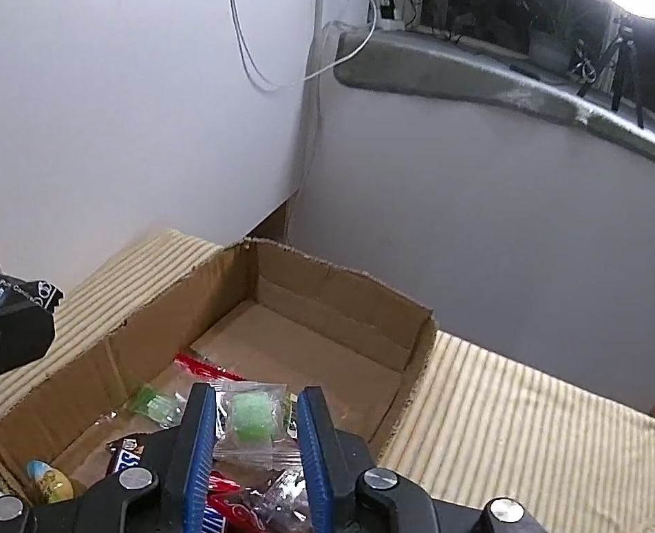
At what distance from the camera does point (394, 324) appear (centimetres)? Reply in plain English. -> From where the picture was taken, point (394, 324) is about 30.0cm away.
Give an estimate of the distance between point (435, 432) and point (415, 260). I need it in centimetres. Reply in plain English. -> The real-world distance between point (435, 432) and point (415, 260) is approximately 55.4cm.
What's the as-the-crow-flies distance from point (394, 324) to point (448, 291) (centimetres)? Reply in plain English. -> The distance separating point (394, 324) and point (448, 291) is roughly 54.9cm.
